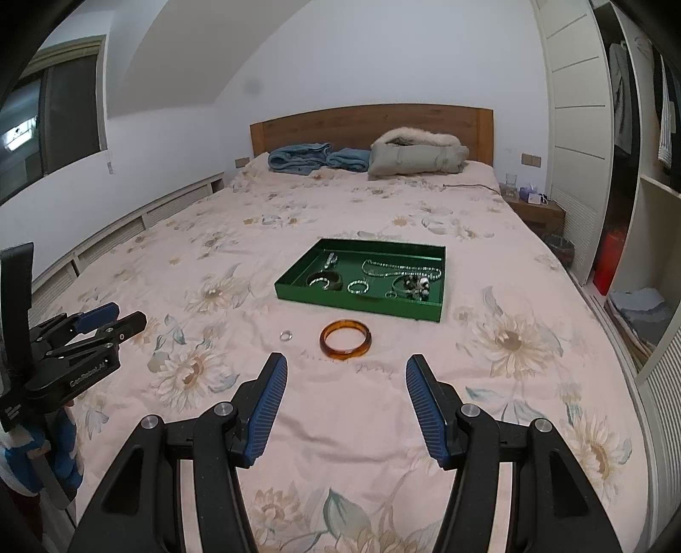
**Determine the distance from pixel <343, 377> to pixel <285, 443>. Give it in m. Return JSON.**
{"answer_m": 0.115}

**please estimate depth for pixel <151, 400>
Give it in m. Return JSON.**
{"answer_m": 0.290}

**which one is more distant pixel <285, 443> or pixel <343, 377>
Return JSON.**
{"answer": "pixel <343, 377>"}

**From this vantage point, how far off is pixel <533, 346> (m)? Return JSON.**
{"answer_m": 0.315}

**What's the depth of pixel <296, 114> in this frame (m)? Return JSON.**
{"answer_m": 1.681}

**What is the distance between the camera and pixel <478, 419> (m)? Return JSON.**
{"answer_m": 0.071}

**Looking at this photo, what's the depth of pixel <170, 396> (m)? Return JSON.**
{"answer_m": 0.298}

